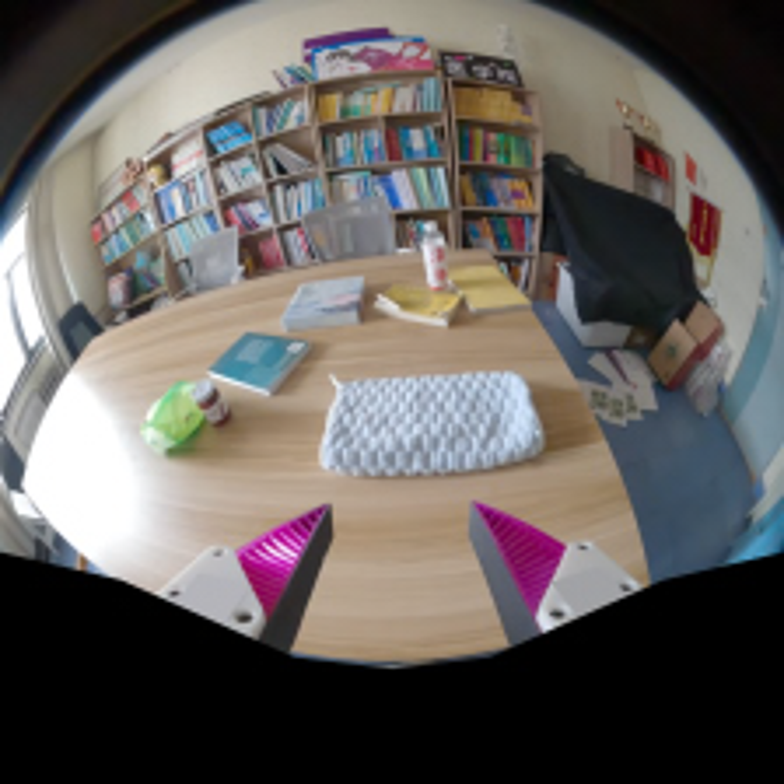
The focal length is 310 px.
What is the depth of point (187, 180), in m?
1.449
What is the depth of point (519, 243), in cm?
189.7
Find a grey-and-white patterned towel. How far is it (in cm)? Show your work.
Pixel: (432, 425)
Opposite edges: (325, 430), (538, 419)
Size in the image = √((538 − 325)² + (430 − 419)²) = 213 px
Real size ≈ 34.5 cm
Distance from the camera = focal length × real size / size in the image = 310 × 34.5 / 213 = 50.2 cm
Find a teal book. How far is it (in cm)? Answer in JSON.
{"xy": [257, 362], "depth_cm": 69.2}
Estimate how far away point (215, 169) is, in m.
1.431
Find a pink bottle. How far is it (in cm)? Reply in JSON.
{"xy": [435, 257], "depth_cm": 75.6}
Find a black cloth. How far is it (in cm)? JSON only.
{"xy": [614, 253], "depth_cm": 136.5}
